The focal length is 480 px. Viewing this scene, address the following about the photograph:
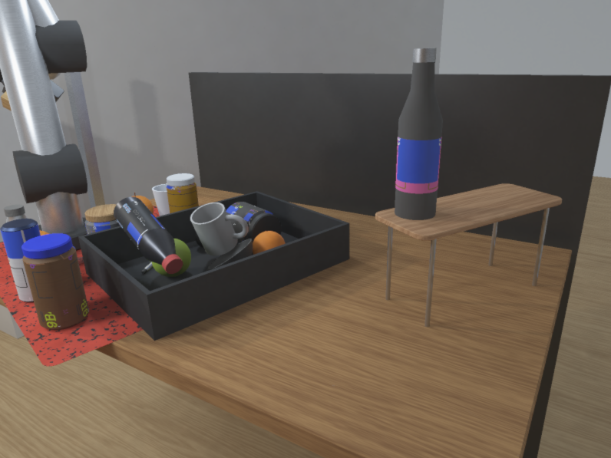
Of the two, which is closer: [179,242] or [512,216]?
[512,216]

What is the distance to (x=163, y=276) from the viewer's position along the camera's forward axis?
2.853 feet

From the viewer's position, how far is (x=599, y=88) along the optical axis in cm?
87.2

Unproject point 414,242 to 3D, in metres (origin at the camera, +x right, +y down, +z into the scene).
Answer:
(0.227, 0.029, 0.993)

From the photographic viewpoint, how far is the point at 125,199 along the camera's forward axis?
0.85m

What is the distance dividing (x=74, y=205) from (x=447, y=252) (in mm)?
779

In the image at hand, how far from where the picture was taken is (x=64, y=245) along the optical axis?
68.8cm

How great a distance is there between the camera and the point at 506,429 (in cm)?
51.2

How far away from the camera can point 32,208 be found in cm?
210.9

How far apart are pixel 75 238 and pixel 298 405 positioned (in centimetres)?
66.6

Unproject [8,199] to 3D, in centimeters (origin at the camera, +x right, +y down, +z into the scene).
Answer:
(-125.7, -12.7, 201.4)

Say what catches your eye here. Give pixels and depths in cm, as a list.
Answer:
- bottle [147,233]: 78.4 cm
- mug [217,229]: 86.6 cm
- jar [55,281]: 68.6 cm

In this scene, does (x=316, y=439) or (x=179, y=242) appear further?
(x=179, y=242)

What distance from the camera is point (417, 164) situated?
65.5cm

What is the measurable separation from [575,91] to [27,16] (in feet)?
3.49

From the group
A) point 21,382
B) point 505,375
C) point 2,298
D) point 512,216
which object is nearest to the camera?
point 505,375

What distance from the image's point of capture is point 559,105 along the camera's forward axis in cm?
91.4

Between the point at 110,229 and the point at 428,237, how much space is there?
597mm
